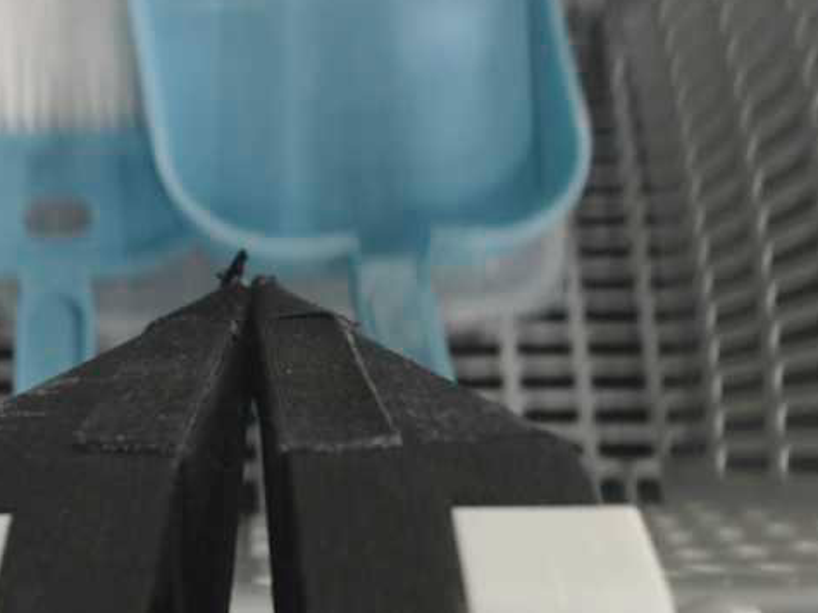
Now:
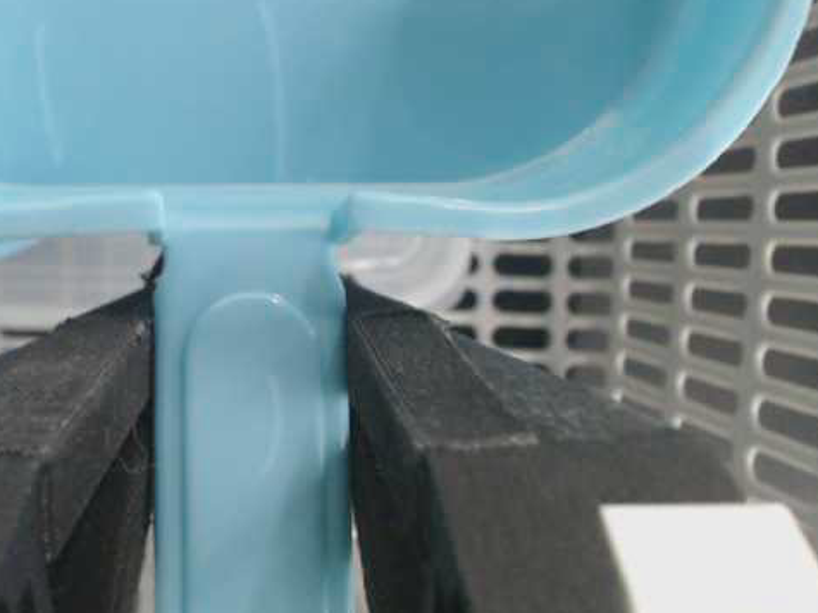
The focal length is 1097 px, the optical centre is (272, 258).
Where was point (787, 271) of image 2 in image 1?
out of view
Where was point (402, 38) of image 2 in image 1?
out of view
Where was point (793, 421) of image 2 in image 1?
out of view
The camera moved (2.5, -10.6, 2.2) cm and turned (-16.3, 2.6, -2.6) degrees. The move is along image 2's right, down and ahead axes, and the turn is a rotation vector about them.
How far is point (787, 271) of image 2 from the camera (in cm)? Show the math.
Same point in image 1: out of view, so can't triangulate
Estimated depth ≈ 32.9 cm
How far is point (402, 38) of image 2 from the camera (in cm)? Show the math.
Same point in image 1: out of view, so can't triangulate
Estimated depth ≈ 17.8 cm
